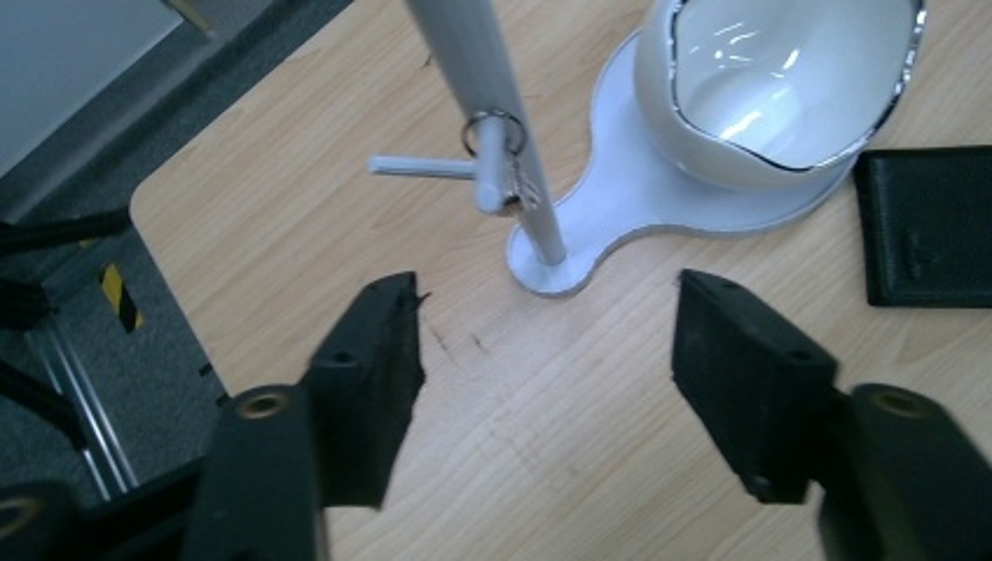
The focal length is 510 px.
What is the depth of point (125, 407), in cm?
109.5
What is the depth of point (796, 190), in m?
0.307
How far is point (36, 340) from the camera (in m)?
1.186
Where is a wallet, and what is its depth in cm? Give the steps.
Location: (925, 188)
Opposite edges: (922, 150), (922, 305)
Apparent size = 305 - 150 = 155 px
Actual size ≈ 9.1 cm
Depth = focal length * actual size / apparent size = 510 * 9.1 / 155 = 29.9 cm
